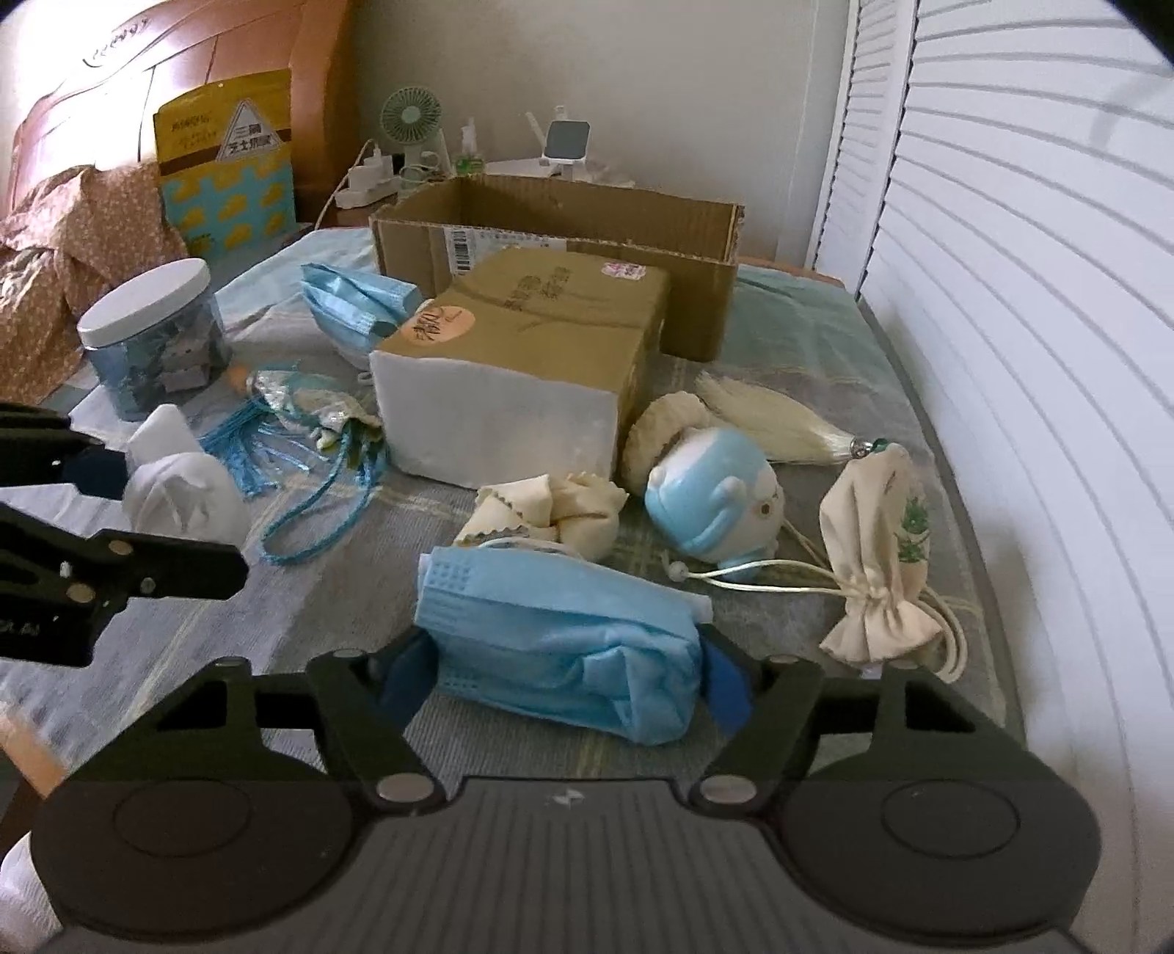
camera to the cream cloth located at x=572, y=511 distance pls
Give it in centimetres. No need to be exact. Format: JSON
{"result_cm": 18}
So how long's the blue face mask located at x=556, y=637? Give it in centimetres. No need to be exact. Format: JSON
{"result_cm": 7}
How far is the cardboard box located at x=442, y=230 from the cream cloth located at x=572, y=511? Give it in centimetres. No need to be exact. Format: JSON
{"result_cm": 21}
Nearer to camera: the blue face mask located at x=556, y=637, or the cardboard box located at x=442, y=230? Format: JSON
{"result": "blue face mask"}
